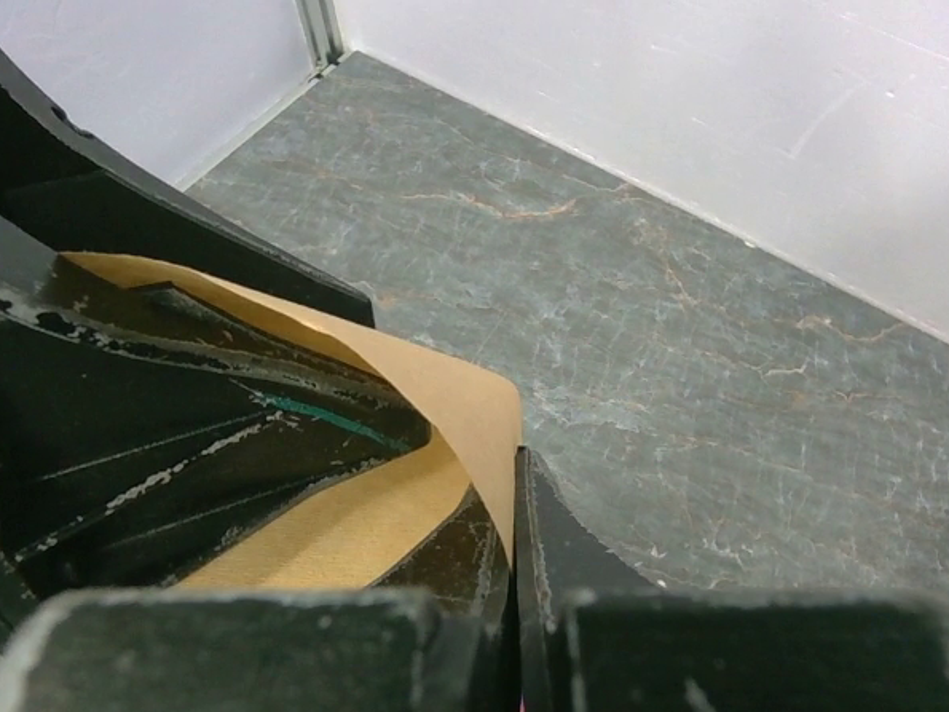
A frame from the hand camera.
Query: Relative to the TCP, is the paper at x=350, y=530 off to the right?
Result: Nope.
